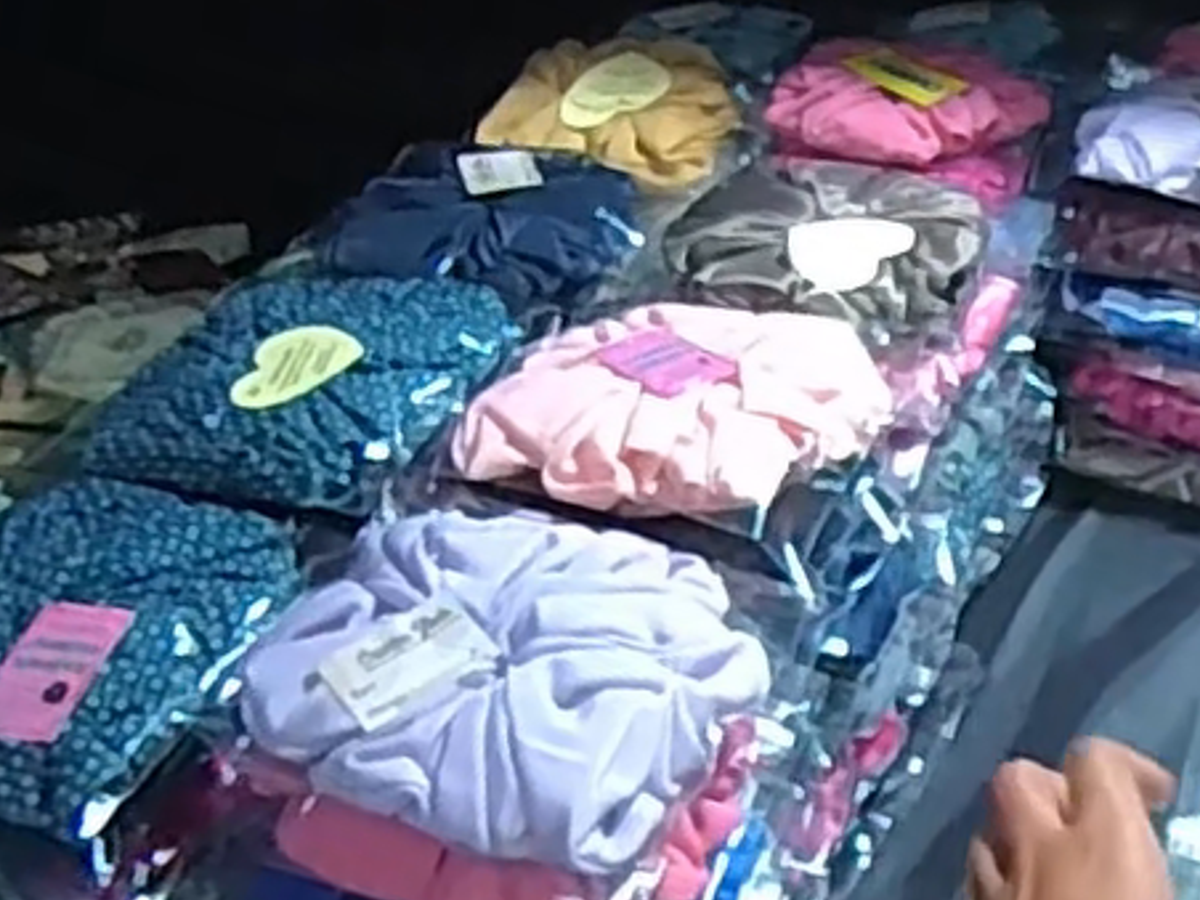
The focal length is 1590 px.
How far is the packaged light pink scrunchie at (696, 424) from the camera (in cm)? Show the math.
Endpoints: (469, 402), (893, 418)
Real size: about 13.7 cm
Apparent size = sqrt((893 - 469)^2 + (418 - 402)^2) = 424 px
Distance = focal length * real size / apparent size = 1590 * 13.7 / 424 = 51.4 cm
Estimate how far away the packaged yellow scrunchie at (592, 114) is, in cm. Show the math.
Endpoints: (515, 76), (733, 140)
Real size: about 10.7 cm
Apparent size = sqrt((733 - 515)^2 + (140 - 76)^2) = 227 px
Distance = focal length * real size / apparent size = 1590 * 10.7 / 227 = 74.9 cm
